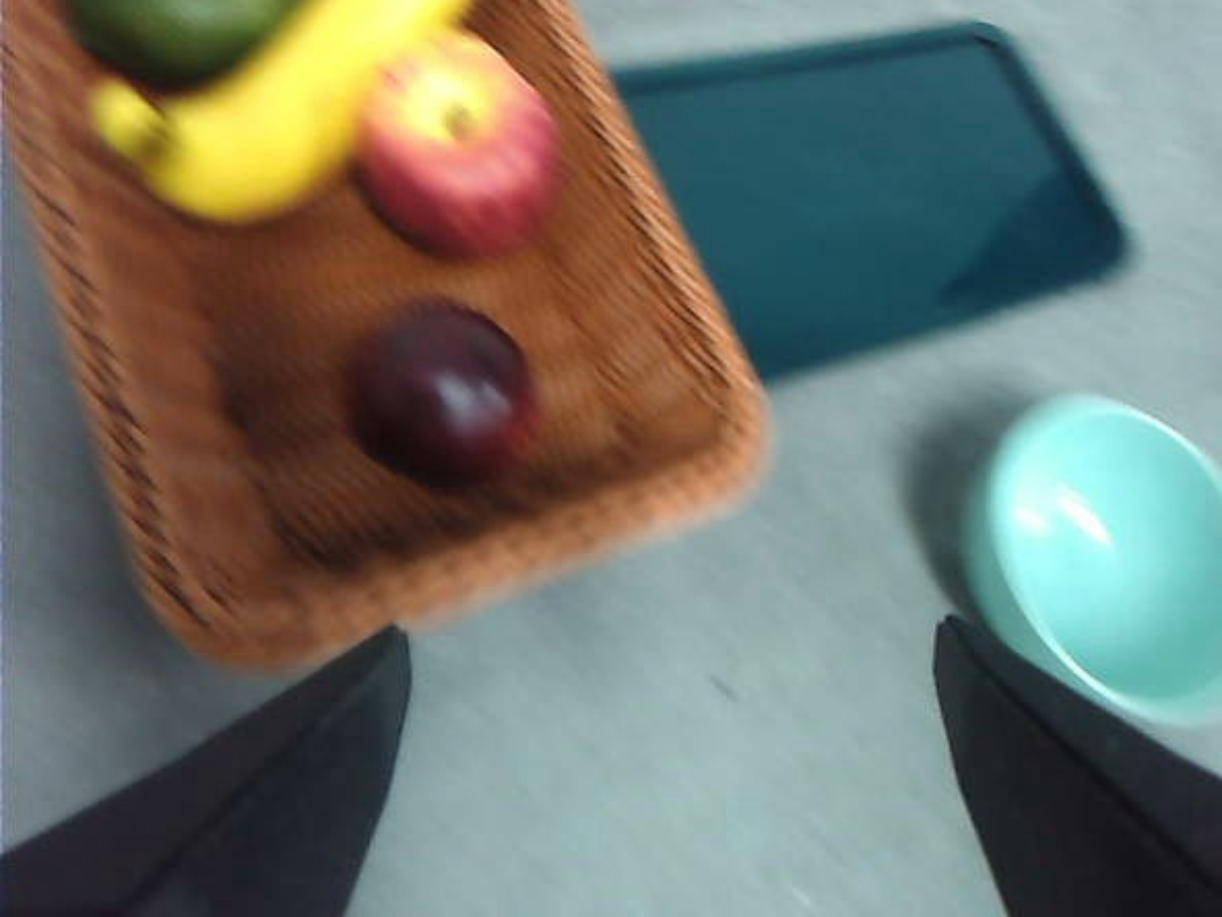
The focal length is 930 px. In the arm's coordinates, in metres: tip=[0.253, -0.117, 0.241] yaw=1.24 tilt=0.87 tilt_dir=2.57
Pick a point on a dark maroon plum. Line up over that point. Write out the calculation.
Dark maroon plum: at (442, 399)
Where the gripper would land: (504, 808)
Offset right in the picture ~ -0.036 m
Offset up in the picture ~ 0.108 m
Picture right, in the arm's axes = (cos(yaw), sin(yaw)) = (cos(1.24), sin(1.24)) = (0.325, 0.946)
Picture up, in the arm's axes = (-sin(yaw), cos(yaw)) = (-0.946, 0.325)
Move = offset right * picture right + offset up * picture up = -0.036 * (0.325, 0.946) + 0.108 * (-0.946, 0.325) = (-0.114, 0.001) m
Goal = tip + move = (0.253, -0.117) + (-0.114, 0.001) = (0.139, -0.116) m
Length of the move = sqrt((-0.114)**2 + 0.001**2) = 0.114 m
Lined up already (within 0.02 m)? 0.114 >= 0.02, so no
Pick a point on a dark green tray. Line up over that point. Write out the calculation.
Dark green tray: at (888, 188)
Where the gripper would land: (504, 808)
Offset right in the picture ~ 0.164 m
Offset up in the picture ~ 0.285 m
Picture right, in the arm's axes = (cos(yaw), sin(yaw)) = (cos(1.24), sin(1.24)) = (0.325, 0.946)
Picture up, in the arm's axes = (-sin(yaw), cos(yaw)) = (-0.946, 0.325)
Move = offset right * picture right + offset up * picture up = 0.164 * (0.325, 0.946) + 0.285 * (-0.946, 0.325) = (-0.216, 0.248) m
Goal = tip + move = (0.253, -0.117) + (-0.216, 0.248) = (0.037, 0.131) m
Length of the move = sqrt((-0.216)**2 + 0.248**2) = 0.329 m
Lined up already (within 0.02 m)? 0.329 >= 0.02, so no
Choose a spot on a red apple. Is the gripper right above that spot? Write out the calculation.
Red apple: at (461, 141)
Where the gripper would land: (504, 808)
Offset right in the picture ~ -0.040 m
Offset up in the picture ~ 0.199 m
Picture right, in the arm's axes = (cos(yaw), sin(yaw)) = (cos(1.24), sin(1.24)) = (0.325, 0.946)
Picture up, in the arm's axes = (-sin(yaw), cos(yaw)) = (-0.946, 0.325)
Move = offset right * picture right + offset up * picture up = -0.040 * (0.325, 0.946) + 0.199 * (-0.946, 0.325) = (-0.201, 0.027) m
Goal = tip + move = (0.253, -0.117) + (-0.201, 0.027) = (0.052, -0.090) m
Length of the move = sqrt((-0.201)**2 + 0.027**2) = 0.203 m
Lined up (within 0.02 m)? 0.203 >= 0.02, so no
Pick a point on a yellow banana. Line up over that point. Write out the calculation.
Yellow banana: at (236, 151)
Where the gripper would land: (504, 808)
Offset right in the picture ~ -0.109 m
Offset up in the picture ~ 0.188 m
Picture right, in the arm's axes = (cos(yaw), sin(yaw)) = (cos(1.24), sin(1.24)) = (0.325, 0.946)
Picture up, in the arm's axes = (-sin(yaw), cos(yaw)) = (-0.946, 0.325)
Move = offset right * picture right + offset up * picture up = -0.109 * (0.325, 0.946) + 0.188 * (-0.946, 0.325) = (-0.213, -0.042) m
Goal = tip + move = (0.253, -0.117) + (-0.213, -0.042) = (0.040, -0.159) m
Length of the move = sqrt((-0.213)**2 + (-0.042)**2) = 0.217 m
Lined up already (within 0.02 m)? 0.217 >= 0.02, so no
